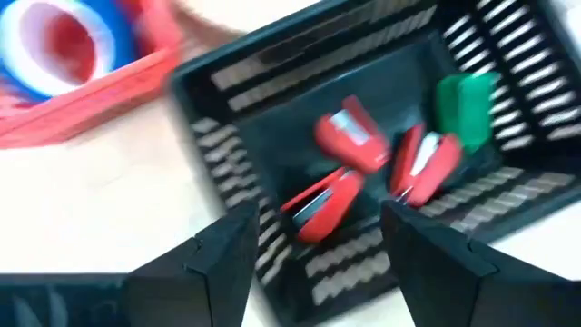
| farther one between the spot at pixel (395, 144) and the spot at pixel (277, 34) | The spot at pixel (395, 144). |
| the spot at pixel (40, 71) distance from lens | 13.7 cm. |
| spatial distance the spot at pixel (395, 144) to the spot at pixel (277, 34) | 8.9 cm. |
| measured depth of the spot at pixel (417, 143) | 15.2 cm. |
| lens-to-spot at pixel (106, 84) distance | 11.3 cm. |
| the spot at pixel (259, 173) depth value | 15.9 cm. |
